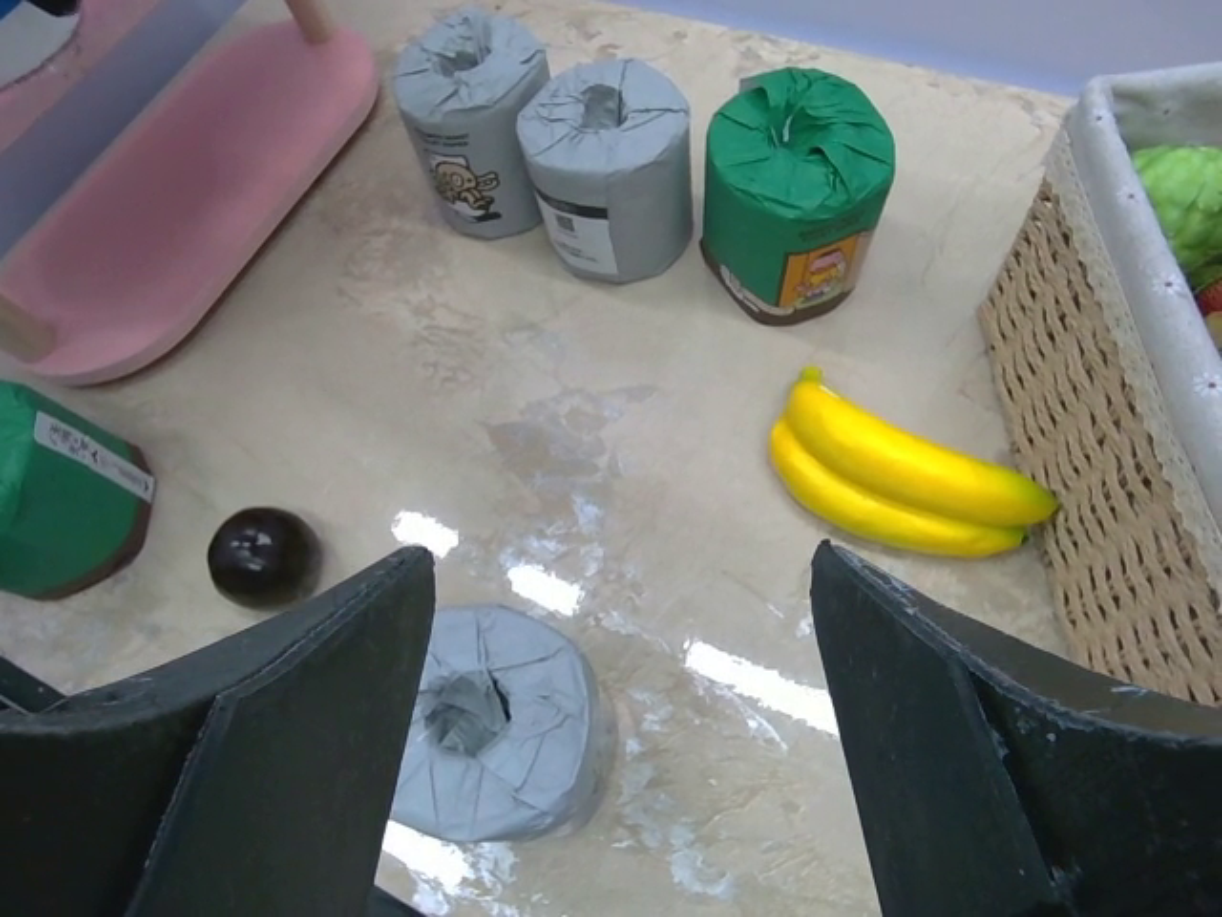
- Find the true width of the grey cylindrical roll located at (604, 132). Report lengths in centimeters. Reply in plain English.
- Looks like 10.2 cm.
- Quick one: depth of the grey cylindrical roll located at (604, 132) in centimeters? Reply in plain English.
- It's 46.1 cm away.
